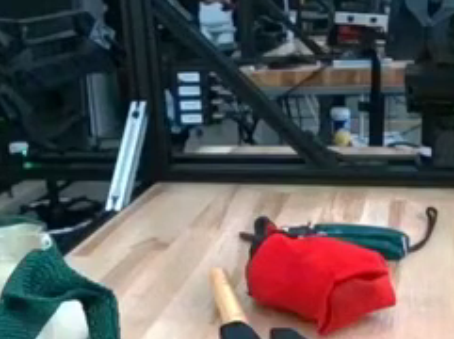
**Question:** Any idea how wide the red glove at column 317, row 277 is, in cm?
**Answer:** about 6.1 cm

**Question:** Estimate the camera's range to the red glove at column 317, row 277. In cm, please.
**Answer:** about 42.6 cm

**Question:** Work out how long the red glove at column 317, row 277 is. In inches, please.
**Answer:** about 4.0 in

